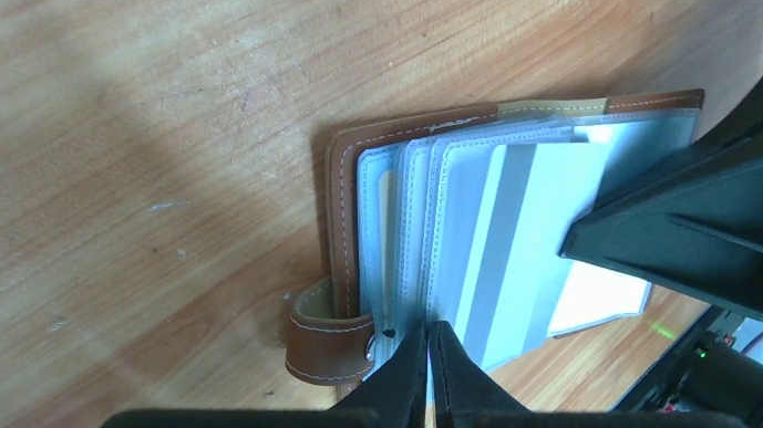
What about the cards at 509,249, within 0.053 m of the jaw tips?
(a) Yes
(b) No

a

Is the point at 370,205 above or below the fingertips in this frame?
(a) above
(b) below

a

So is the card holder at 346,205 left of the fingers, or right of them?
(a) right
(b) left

b

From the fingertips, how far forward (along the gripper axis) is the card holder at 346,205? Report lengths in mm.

7 mm.

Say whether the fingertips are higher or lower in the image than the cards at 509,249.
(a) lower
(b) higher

a

